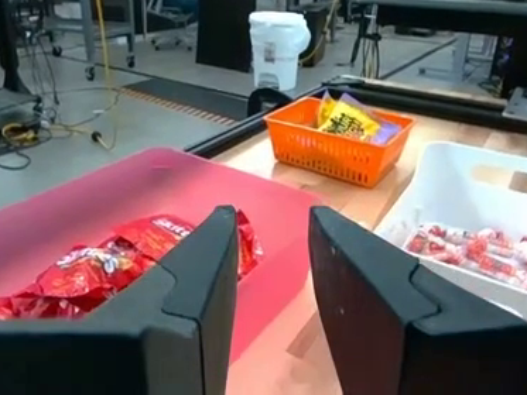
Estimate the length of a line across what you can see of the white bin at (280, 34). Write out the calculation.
True span ~ 41.8 cm
Edge pixels: (252, 51), (301, 51)
Span in pixels = 301 - 252 = 49 px
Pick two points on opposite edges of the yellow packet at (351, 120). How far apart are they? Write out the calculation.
True span ~ 5.9 cm
Edge pixels: (329, 115), (379, 128)
Span in pixels = sqrt((379 - 329)**2 + (128 - 115)**2) = 52 px
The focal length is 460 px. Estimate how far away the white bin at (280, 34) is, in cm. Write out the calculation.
Depth = focal length * true span / span in pixels = 460 * 41.8 / 49 = 392.4 cm
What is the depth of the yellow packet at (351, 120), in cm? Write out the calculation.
Depth = focal length * true span / span in pixels = 460 * 5.9 / 52 = 52.2 cm
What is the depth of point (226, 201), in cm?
40.1
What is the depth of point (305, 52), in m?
4.21
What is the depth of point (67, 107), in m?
3.45
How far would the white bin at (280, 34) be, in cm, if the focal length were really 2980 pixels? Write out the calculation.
Depth = focal length * true span / span in pixels = 2980 * 41.8 / 49 = 2542.1 cm
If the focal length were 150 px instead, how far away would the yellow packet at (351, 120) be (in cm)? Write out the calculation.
Depth = focal length * true span / span in pixels = 150 * 5.9 / 52 = 17.0 cm
